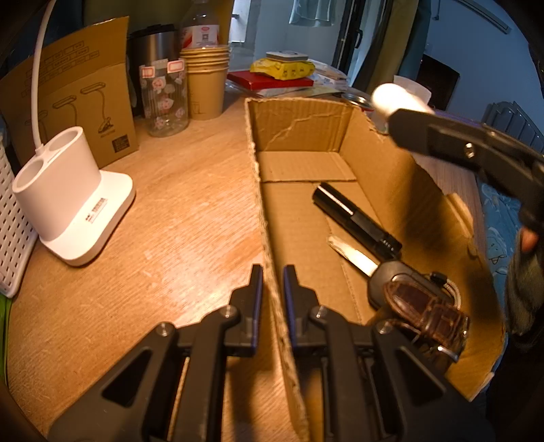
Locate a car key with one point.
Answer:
[391,275]

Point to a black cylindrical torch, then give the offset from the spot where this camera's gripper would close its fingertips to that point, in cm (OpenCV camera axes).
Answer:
(354, 218), offset (6.7, -3.5, 2.7)

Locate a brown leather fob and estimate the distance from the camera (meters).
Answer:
[428, 313], 0.060 meters

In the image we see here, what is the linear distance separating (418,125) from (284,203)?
12.8cm

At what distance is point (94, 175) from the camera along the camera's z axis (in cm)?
14.7

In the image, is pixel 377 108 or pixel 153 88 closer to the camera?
pixel 377 108

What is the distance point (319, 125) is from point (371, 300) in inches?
7.28

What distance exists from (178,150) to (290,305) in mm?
220

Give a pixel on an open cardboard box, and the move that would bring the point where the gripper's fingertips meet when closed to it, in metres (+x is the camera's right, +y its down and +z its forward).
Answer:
[299, 122], offset (0.032, -0.139, 0.078)

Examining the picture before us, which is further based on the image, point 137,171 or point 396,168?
point 137,171

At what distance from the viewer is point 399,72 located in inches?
29.17

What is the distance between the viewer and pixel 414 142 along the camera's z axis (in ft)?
0.227

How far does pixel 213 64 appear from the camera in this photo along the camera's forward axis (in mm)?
214

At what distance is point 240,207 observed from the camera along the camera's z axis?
175 millimetres

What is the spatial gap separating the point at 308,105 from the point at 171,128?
0.177 meters

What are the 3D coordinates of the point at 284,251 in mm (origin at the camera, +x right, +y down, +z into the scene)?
(11, 24, 150)

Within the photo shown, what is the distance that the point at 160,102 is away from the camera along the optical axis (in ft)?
0.662

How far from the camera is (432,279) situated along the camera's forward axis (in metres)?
0.104

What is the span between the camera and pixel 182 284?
0.409 feet

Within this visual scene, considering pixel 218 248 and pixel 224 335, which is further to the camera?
pixel 218 248

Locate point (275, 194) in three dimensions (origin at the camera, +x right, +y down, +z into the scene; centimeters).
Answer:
(0.5, -2.1, 18.6)
